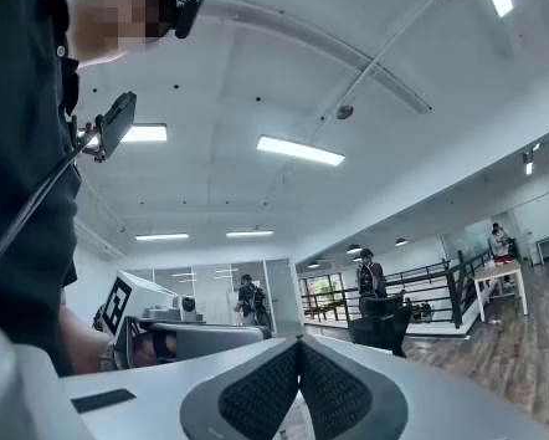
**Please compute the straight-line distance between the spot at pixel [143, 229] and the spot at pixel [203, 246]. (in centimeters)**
about 183.5 cm

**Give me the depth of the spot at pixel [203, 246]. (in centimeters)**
about 543.4 cm

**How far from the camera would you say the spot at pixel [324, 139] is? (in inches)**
about 127.5 in

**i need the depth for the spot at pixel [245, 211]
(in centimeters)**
about 535.6 cm

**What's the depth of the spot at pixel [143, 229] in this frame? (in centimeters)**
about 502.8 cm

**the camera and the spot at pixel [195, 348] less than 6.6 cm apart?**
no

